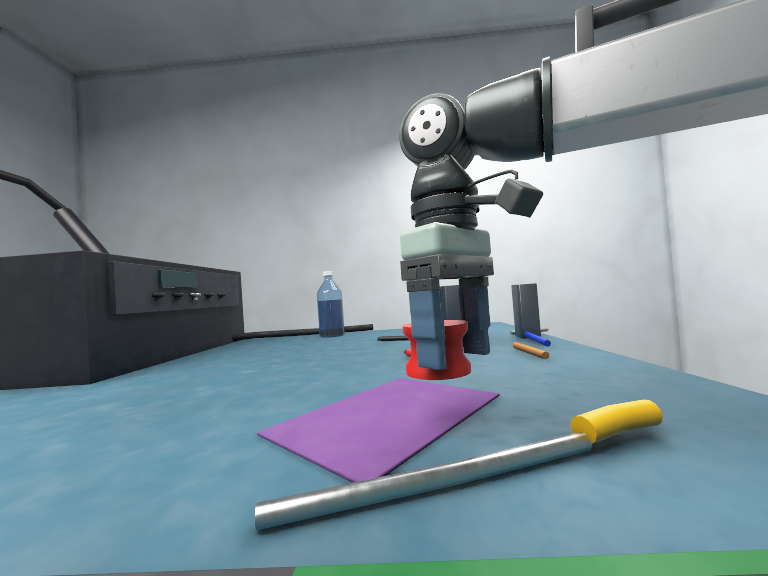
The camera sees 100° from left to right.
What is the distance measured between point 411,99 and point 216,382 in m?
2.450

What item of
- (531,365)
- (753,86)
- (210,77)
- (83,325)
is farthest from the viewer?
(210,77)

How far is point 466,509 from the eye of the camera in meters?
0.220

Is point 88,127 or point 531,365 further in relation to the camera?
point 88,127

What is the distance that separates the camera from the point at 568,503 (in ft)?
0.716

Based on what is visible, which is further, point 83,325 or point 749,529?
point 83,325

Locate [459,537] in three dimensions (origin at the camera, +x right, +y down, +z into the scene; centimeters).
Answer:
(4.6, 15.2, 19.5)

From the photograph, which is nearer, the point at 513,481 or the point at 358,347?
the point at 513,481

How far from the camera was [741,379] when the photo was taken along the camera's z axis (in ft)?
6.210

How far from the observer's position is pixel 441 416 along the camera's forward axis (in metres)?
0.375

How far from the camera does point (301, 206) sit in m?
2.438

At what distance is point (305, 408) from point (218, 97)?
2862mm

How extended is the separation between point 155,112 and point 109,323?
252.4 centimetres

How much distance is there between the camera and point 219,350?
3.658ft

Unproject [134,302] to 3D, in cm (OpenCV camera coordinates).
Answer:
(-64.4, 3.7, 82.9)

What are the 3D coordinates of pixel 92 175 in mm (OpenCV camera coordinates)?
(-2284, -881, 2518)

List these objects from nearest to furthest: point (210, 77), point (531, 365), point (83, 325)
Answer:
point (531, 365) → point (83, 325) → point (210, 77)

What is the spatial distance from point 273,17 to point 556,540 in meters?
2.888

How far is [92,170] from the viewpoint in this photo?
8.264 feet

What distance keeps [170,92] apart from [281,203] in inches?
49.06

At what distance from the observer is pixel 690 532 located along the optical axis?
7.33 inches

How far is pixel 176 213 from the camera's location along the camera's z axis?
2481 mm

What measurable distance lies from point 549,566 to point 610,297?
8.780 ft
